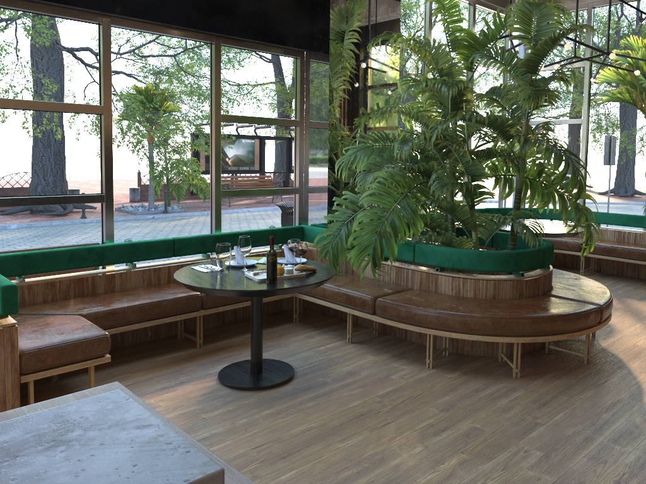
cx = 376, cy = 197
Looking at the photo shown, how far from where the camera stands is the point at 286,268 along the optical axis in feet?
12.4

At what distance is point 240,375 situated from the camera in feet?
12.8

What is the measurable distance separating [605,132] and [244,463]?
6.77 meters

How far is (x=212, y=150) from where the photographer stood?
5.14 meters

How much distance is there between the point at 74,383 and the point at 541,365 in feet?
10.9

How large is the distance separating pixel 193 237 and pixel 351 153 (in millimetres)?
1648

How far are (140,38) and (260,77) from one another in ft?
3.90

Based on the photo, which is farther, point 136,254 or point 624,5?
point 624,5

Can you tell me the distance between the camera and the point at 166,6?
461 cm

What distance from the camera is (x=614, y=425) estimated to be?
3333 mm

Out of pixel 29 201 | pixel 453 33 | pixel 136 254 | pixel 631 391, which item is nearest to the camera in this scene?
pixel 631 391

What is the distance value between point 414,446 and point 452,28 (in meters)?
3.74

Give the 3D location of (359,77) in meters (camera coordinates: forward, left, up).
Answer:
(5.83, 0.17, 1.25)

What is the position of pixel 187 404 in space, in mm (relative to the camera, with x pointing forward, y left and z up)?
(3493, 1179, -1296)

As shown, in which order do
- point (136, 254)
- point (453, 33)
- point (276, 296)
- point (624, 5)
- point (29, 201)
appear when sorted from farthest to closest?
point (624, 5)
point (453, 33)
point (276, 296)
point (136, 254)
point (29, 201)

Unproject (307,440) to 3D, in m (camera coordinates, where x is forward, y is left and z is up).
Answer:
(3.09, 0.38, -1.34)

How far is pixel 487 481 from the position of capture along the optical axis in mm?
2730

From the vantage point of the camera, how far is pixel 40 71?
4.12 m

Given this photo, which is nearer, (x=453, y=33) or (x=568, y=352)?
(x=568, y=352)

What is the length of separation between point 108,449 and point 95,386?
11.6 ft

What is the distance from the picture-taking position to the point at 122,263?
4440mm

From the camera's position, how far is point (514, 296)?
14.5ft

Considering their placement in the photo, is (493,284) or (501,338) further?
(493,284)
